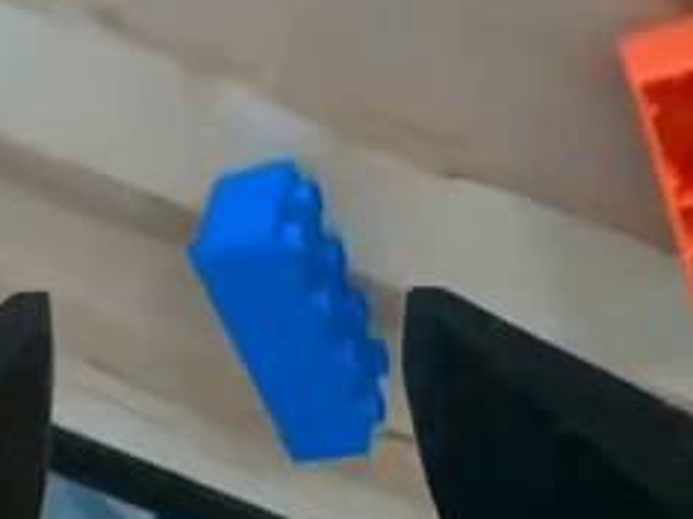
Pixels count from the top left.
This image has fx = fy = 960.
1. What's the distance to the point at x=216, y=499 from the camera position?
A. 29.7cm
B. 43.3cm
A
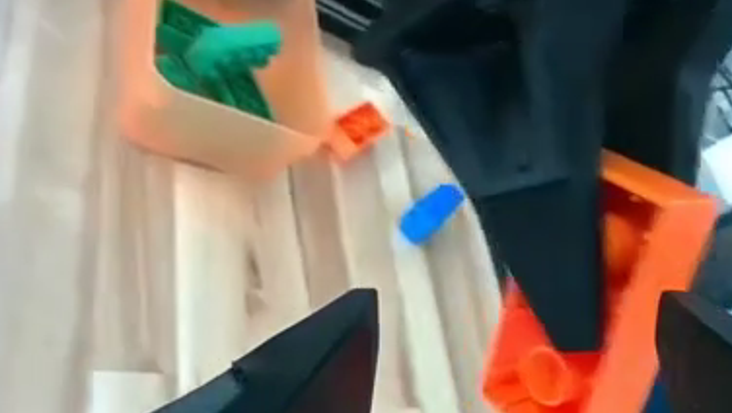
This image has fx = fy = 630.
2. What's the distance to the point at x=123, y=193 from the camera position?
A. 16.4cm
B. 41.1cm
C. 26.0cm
B
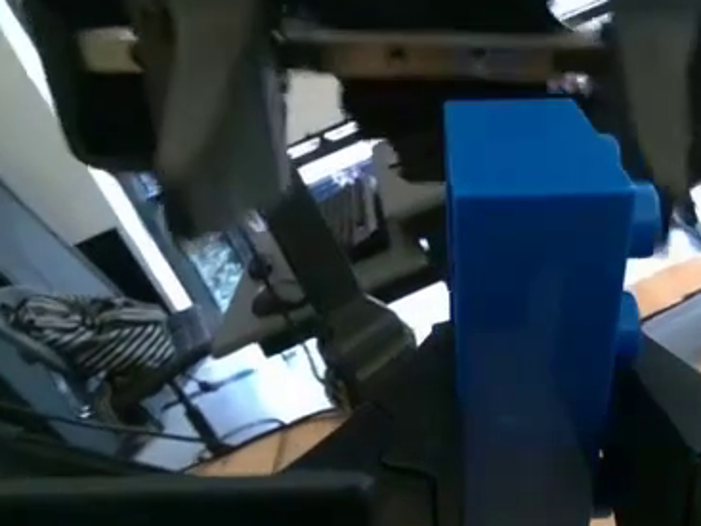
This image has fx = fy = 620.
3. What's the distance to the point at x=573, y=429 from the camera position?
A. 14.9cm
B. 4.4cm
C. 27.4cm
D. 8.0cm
D
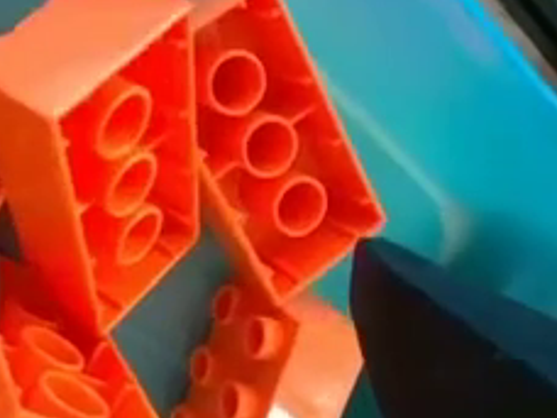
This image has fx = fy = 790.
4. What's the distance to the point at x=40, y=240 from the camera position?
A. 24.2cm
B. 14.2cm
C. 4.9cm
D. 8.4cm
B
